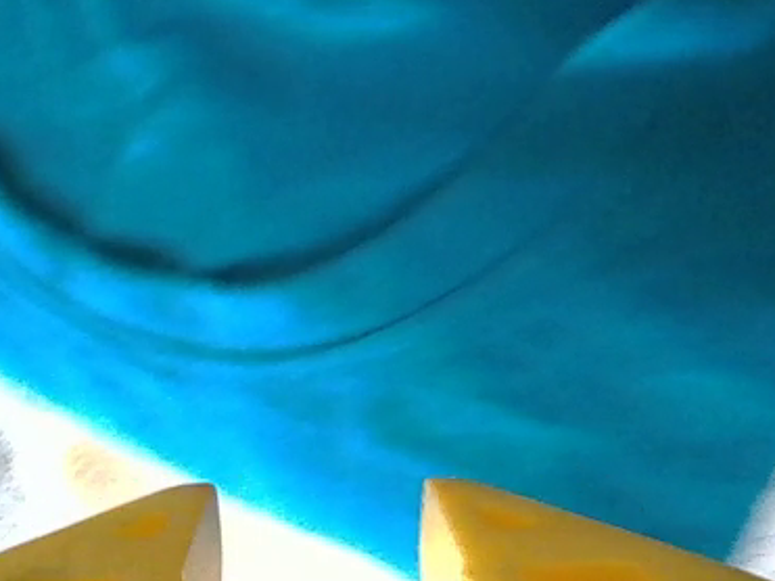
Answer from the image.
**Question:** Relative to the claw's center line in the wrist camera, how far up or down is the cloth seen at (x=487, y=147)?
**Answer:** Estimate: 1.0 in up.

**Question:** Is the cloth leftward or rightward of the gripper?
**Answer:** The answer is right.

**Question:** Range to the cloth?
**Answer:** About 5.2 in from the camera.

